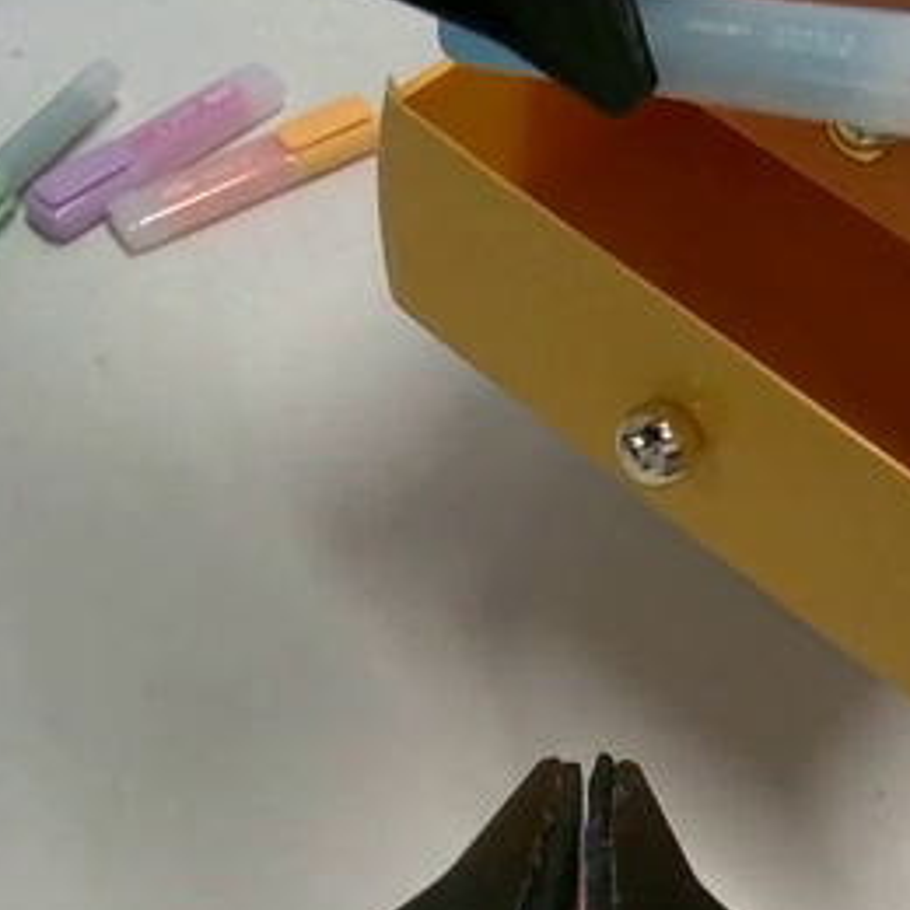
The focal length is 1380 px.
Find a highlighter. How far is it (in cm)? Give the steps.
Location: (785, 50)
Edge pixels: (798, 118), (811, 3)
Size in pixels = √((811 − 798)² + (118 − 3)²) = 116 px
Physical size ≈ 2.1 cm
Depth = focal length × physical size / size in pixels = 1380 × 2.1 / 116 = 25.0 cm
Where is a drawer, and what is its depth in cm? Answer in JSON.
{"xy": [754, 432], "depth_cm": 34.5}
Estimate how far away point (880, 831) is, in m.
0.467
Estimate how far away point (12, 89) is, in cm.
57.0
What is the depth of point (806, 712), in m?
0.483
